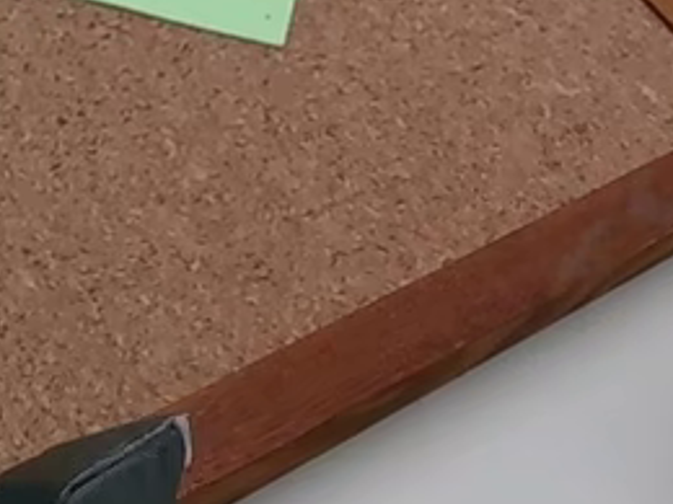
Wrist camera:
I'd like the distance from the camera to the spot at (389, 438). Give it in millimetres. Digits only.
203
I'd like the distance from the camera to the spot at (24, 99). Give it in millimetres. Digits only.
227
I'd like the distance from the camera to the spot at (666, 311). Give it in millimetres. Digits only.
229
I'd like the distance from the camera to the spot at (311, 288). Give it in millimetres. Digits only.
209
I'd like the distance from the camera to the spot at (671, 298). Give it in millimetres. Digits only.
231
I'd like the distance from the camera to the spot at (627, 435). Give it in millimetres. Digits only.
210
Tell me the distance from the viewpoint to the spot at (666, 306). Give it in millimetres. Digits only.
230
